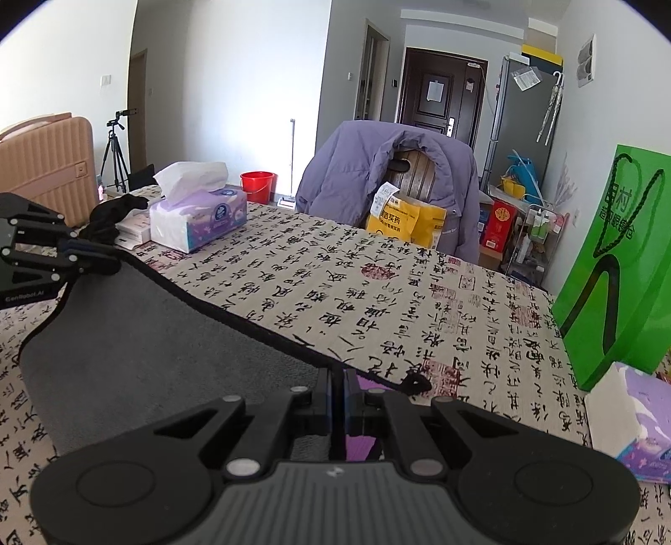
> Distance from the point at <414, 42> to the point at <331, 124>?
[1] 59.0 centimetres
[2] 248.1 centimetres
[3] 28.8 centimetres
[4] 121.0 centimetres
2
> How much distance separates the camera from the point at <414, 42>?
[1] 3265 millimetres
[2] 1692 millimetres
1
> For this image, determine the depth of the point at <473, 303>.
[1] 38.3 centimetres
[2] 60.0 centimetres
1
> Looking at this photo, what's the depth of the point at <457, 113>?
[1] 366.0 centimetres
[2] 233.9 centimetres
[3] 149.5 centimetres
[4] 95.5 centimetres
1
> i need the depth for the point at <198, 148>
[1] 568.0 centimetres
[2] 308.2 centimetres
2
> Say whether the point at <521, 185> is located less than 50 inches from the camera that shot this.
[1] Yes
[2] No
2
